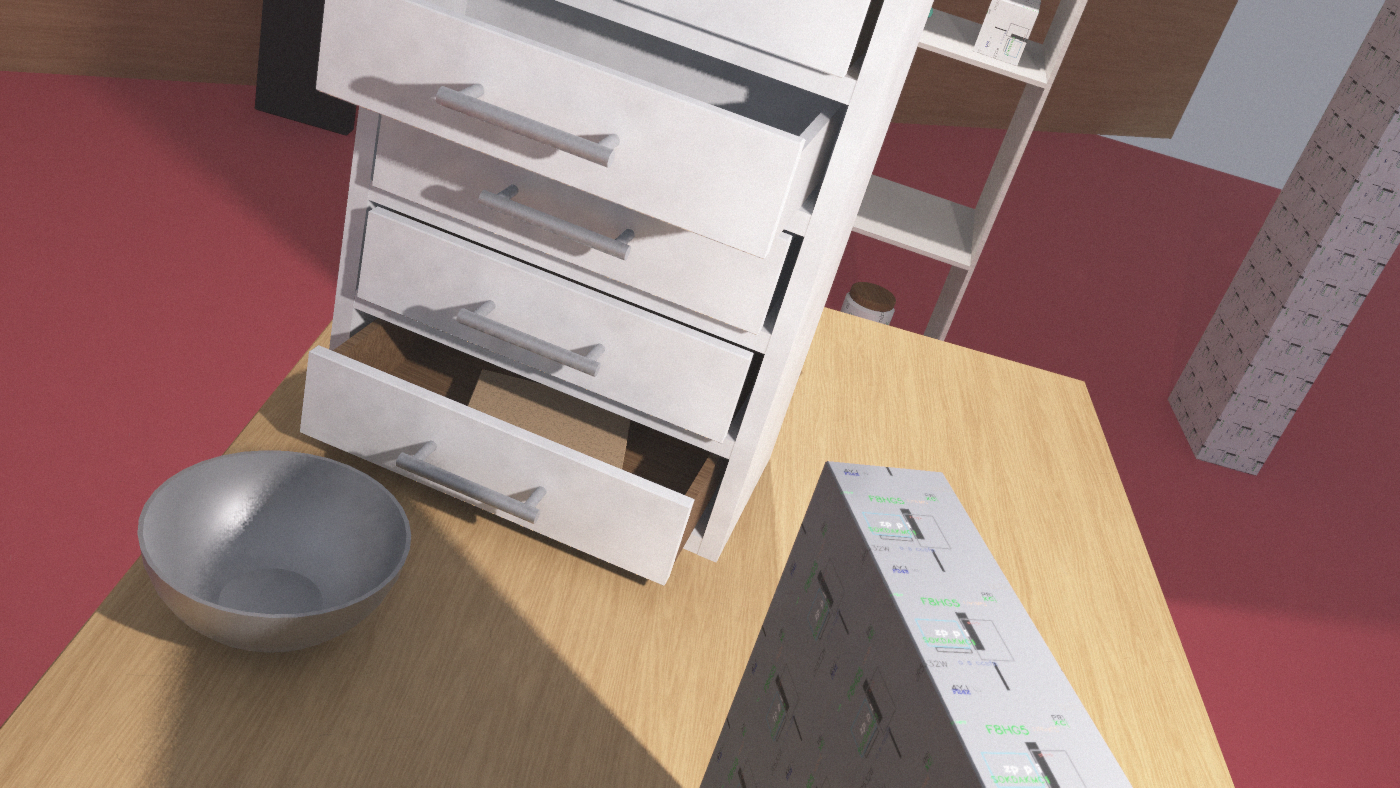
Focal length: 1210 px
Q: I'm wondering how far the bowl near (272, 548) is from the point at (76, 107).
A: About 2.39 meters, straight-line.
Q: The point at (888, 147) is how far from the camera?
A: That's 4.18 meters.
Q: In this picture, how far from the camera is the bowl near (272, 548)?
A: The depth is 0.83 meters.
Q: Find the real distance, not the image one, between the point at (888, 147) and the point at (772, 478).
A: Somewhere around 3.29 meters.
Q: Does the camera see the point at (982, 770) at a greater distance than the point at (190, 299)? Yes or no?
A: no
Q: Depth to the point at (656, 463), please.
A: The point at (656, 463) sits about 1.02 meters away.
